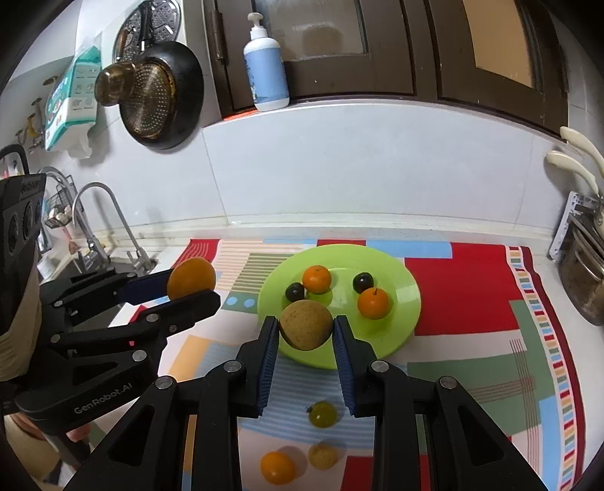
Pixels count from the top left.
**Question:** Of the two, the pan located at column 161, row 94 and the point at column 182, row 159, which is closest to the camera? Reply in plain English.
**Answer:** The pan located at column 161, row 94 is closer.

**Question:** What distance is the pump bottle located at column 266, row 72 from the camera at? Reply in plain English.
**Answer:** Depth: 26.7 cm.

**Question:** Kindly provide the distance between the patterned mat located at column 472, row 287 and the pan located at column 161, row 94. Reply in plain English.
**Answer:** approx 59.1 cm

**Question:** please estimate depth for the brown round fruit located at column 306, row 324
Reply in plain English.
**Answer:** That's 10.7 cm.

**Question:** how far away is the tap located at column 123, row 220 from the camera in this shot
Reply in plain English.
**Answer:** The depth is 39.0 cm.

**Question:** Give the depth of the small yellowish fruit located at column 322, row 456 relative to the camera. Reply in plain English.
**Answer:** Roughly 14.7 cm from the viewpoint.

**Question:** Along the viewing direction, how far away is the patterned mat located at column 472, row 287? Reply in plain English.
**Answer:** I'd estimate 29.0 cm.

